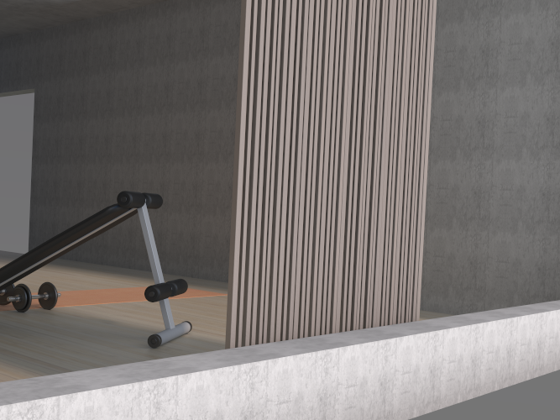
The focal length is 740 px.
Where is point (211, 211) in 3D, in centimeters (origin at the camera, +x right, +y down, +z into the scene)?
(-65, 1, 711)

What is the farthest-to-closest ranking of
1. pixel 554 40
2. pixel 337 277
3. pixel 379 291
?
pixel 554 40 → pixel 379 291 → pixel 337 277

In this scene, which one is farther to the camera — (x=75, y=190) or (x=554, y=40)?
(x=75, y=190)

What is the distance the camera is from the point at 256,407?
2082 millimetres

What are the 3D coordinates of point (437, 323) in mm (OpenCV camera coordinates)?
(642, 463, 3001)

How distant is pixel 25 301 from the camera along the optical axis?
447 cm

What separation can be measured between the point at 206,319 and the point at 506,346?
76.8 inches

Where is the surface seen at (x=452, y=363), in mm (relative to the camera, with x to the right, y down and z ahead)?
(680, 605, 2910)

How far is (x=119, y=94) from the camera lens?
320 inches

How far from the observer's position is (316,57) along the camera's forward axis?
254 cm

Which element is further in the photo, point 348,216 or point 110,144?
point 110,144

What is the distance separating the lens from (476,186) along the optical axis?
5.27 m

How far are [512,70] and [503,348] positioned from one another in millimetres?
2519

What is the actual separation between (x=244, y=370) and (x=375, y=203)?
104 cm

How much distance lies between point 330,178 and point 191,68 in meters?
5.02

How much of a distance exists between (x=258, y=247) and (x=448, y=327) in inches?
38.7

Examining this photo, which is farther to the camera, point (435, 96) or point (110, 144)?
point (110, 144)

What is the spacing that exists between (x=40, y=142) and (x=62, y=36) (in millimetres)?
1301

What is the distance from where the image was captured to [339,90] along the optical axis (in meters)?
2.65

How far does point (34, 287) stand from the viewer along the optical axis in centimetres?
582

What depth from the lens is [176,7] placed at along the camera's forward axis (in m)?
7.55

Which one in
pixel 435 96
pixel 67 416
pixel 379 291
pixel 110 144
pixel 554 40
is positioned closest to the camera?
pixel 67 416

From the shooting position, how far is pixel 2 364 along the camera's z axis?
3078 millimetres
